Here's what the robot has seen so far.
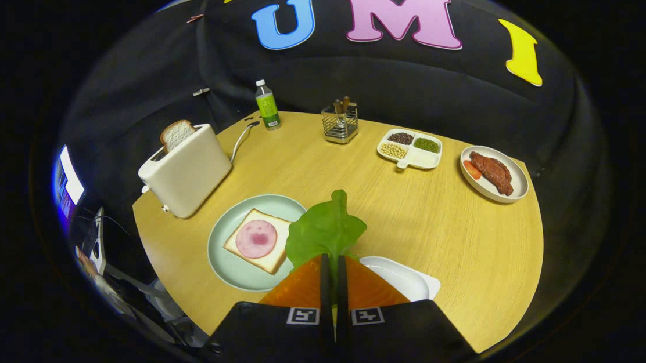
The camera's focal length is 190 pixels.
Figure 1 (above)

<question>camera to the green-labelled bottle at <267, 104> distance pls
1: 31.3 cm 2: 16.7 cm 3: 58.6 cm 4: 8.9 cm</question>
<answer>3</answer>
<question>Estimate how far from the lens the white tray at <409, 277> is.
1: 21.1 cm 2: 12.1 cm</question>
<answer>1</answer>
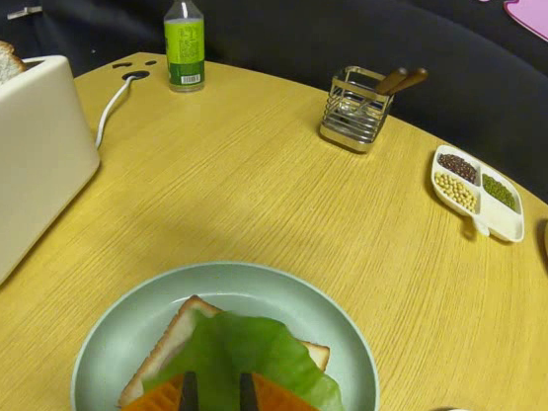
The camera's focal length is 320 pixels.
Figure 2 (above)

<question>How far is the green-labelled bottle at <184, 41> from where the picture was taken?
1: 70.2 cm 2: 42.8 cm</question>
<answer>2</answer>
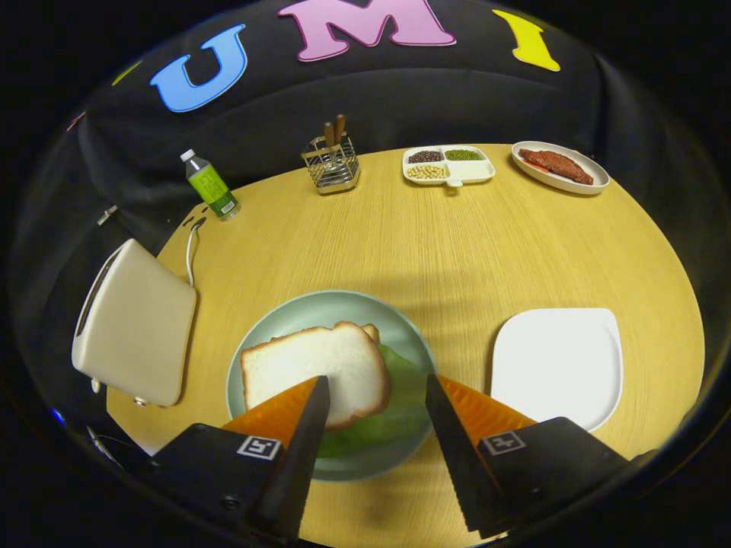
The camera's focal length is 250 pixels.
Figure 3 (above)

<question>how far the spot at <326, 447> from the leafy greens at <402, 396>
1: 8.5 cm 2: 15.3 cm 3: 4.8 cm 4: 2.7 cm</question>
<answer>1</answer>
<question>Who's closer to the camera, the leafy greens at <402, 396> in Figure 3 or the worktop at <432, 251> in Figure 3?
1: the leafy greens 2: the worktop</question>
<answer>1</answer>
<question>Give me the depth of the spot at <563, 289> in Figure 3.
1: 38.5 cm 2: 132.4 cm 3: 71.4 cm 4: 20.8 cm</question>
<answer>4</answer>
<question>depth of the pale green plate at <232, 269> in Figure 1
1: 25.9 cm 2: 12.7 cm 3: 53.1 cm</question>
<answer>1</answer>
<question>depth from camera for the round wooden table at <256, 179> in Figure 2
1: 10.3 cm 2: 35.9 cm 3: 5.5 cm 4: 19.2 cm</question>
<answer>2</answer>
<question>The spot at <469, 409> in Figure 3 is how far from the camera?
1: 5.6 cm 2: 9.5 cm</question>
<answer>2</answer>
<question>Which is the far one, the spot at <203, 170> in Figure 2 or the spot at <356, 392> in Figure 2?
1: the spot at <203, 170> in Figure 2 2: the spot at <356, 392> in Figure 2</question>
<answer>1</answer>
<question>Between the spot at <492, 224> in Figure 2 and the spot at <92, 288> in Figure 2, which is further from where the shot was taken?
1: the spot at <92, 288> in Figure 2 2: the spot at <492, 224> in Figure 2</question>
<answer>2</answer>
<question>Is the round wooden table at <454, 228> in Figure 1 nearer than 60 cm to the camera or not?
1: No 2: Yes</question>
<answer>2</answer>
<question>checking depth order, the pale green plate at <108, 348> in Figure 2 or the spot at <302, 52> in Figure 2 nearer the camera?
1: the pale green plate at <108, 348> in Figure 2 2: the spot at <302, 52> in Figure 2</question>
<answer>1</answer>
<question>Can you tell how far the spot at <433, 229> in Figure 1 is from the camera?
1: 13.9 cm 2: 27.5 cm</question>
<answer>2</answer>
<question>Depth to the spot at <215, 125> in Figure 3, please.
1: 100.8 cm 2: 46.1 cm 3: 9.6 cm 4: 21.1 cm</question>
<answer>2</answer>
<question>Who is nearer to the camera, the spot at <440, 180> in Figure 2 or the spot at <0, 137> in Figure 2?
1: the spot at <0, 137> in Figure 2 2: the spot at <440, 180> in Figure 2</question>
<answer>1</answer>
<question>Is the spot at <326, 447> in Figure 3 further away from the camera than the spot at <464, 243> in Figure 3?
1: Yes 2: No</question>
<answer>2</answer>
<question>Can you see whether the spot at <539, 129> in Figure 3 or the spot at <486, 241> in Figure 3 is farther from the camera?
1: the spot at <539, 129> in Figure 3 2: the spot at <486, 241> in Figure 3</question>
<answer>1</answer>
